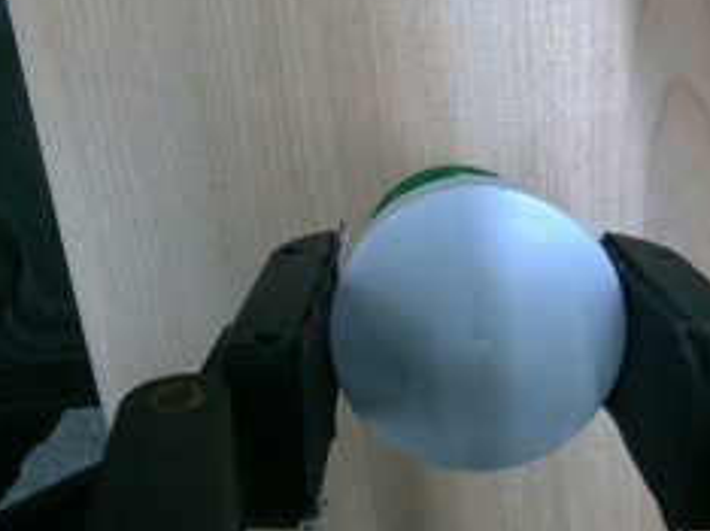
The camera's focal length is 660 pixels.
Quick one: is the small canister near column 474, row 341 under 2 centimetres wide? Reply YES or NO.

NO.

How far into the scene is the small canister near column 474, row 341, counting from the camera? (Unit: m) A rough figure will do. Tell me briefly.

The camera sees the small canister near column 474, row 341 at a depth of 0.08 metres.

